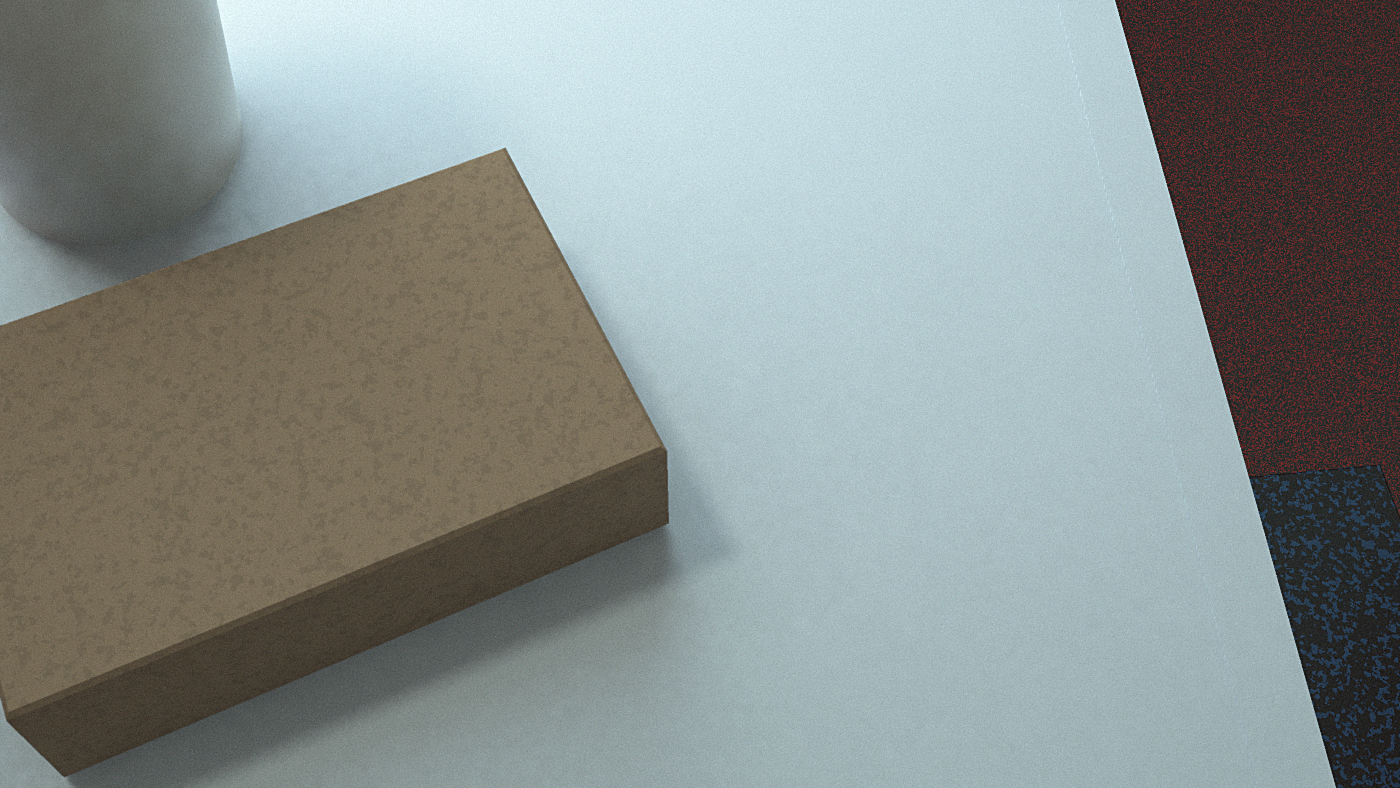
the box near (x=301, y=457)-pixel (x=1004, y=333) closer to camera: The box near (x=301, y=457).
camera depth of pixel (x=96, y=326): 0.256 meters.
depth margin pixel (x=322, y=198) over pixel (x=678, y=648): 0.047 meters.
